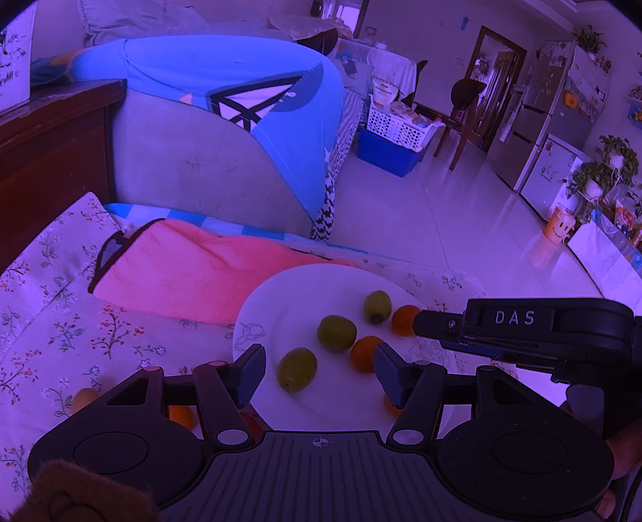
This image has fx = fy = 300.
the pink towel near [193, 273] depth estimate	261 mm
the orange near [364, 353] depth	236 mm
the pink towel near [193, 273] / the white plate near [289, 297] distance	94 mm
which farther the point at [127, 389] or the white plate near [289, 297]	the white plate near [289, 297]
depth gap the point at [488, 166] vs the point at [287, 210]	2654 mm
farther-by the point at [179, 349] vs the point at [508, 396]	151 mm
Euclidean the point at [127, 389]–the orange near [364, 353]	189 mm
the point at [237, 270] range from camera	283 mm
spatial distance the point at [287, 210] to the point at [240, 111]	142 mm
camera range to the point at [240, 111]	300 mm
